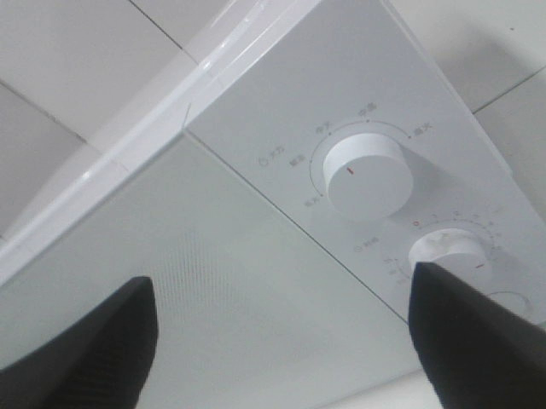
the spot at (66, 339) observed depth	3.1 inches.
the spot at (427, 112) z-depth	6.9 inches.
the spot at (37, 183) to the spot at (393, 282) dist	24.7 inches.
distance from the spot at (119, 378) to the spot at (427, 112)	5.7 inches.
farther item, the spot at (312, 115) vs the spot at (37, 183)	The spot at (37, 183).
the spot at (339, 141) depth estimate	7.2 inches.
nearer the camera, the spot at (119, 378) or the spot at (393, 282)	The spot at (119, 378).
